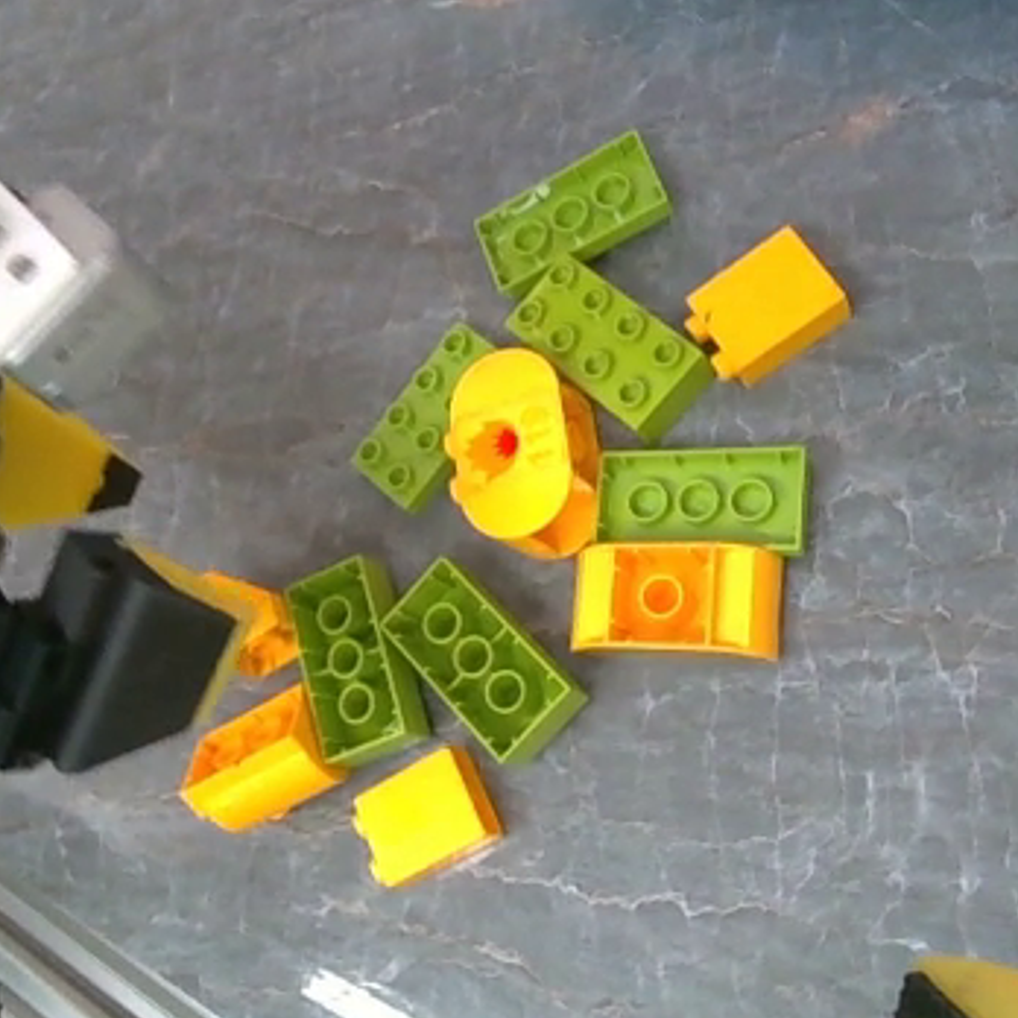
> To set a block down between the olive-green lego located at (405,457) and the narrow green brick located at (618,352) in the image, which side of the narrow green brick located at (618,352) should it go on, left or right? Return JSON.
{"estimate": "left"}
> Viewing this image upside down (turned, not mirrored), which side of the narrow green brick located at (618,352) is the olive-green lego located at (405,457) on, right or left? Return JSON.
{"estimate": "right"}
